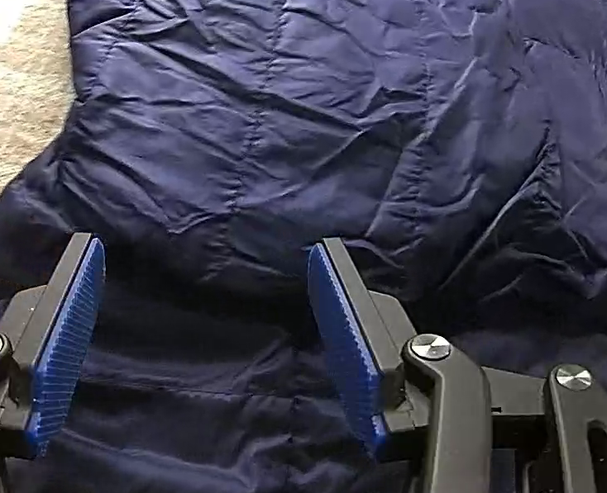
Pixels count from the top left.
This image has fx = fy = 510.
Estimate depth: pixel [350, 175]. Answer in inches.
6.0 inches

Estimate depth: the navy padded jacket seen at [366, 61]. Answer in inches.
6.8 inches

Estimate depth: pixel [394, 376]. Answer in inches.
3.1 inches

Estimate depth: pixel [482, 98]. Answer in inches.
7.3 inches

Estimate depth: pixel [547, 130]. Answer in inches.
7.4 inches

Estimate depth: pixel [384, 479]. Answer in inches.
5.2 inches

